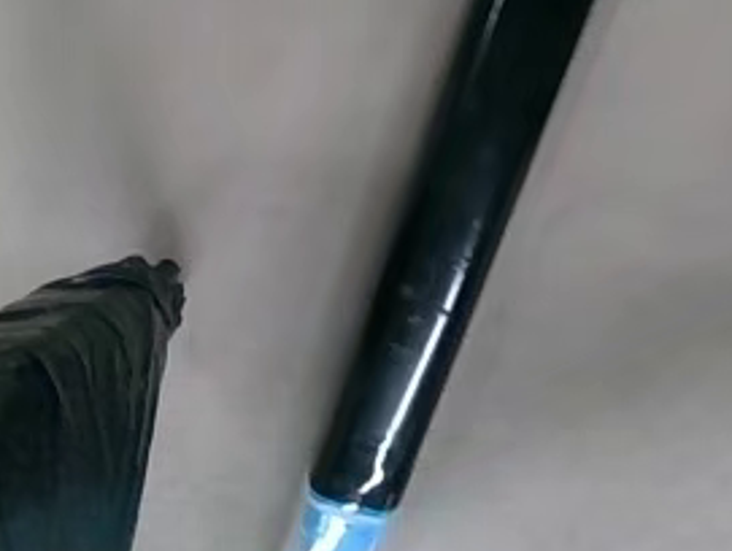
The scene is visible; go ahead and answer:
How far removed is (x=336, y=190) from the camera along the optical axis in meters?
0.10

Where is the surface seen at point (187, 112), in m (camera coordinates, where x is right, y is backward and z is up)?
(-0.016, -0.096, 0.015)

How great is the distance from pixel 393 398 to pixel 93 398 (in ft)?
0.11

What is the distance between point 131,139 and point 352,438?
0.04 m

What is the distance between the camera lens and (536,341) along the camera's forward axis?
102mm

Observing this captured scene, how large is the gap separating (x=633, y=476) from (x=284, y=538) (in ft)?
0.13

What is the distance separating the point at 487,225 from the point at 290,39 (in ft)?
0.08

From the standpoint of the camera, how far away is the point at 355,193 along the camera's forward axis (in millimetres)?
98

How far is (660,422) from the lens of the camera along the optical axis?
0.11 m

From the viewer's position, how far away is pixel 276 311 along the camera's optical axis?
0.345ft

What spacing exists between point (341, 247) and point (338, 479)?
0.086 feet

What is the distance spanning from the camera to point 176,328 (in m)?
0.10

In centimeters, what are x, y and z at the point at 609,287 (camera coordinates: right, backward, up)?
(2.3, -9.8, -0.1)

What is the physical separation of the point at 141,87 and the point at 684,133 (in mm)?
48

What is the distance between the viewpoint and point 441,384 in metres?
0.10

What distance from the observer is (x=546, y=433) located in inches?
4.24

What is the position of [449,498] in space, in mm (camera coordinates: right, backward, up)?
(9, -114, -23)

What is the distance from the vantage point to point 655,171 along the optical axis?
9.2 centimetres
